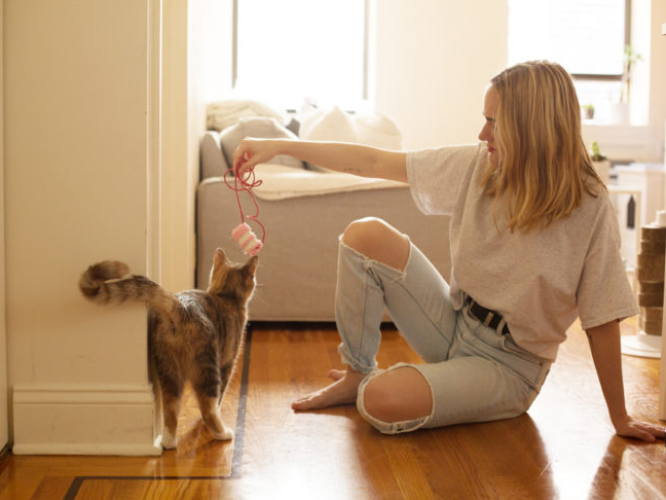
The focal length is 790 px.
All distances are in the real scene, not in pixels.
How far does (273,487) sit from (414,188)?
72 cm

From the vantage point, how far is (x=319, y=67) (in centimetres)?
515

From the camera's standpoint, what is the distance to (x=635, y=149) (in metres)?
5.27

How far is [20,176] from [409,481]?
929 millimetres

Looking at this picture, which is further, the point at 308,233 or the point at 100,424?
the point at 308,233

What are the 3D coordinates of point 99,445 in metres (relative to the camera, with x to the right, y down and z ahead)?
(-0.46, 0.38, 1.57)

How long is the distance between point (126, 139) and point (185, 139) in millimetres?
1294

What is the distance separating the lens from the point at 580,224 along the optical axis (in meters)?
1.64

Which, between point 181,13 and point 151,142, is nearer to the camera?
point 151,142

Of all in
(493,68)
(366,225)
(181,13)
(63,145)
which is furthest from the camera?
(493,68)

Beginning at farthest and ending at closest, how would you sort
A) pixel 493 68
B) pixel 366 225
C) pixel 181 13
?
pixel 493 68, pixel 181 13, pixel 366 225

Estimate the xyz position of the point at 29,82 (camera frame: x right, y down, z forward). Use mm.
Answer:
(-567, -312, 1493)

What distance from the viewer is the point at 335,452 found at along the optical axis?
1621 mm

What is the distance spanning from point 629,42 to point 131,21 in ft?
15.9

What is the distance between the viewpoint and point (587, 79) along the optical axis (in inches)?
220

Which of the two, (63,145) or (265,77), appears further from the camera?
(265,77)

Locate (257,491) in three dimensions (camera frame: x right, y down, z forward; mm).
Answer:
(-134, 428, 1415)

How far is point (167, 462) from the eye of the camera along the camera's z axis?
1547mm

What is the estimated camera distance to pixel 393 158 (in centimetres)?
178

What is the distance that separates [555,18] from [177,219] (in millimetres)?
3742

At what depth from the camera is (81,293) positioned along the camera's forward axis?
155 cm

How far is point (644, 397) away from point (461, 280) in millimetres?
693

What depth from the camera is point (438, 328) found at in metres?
1.84
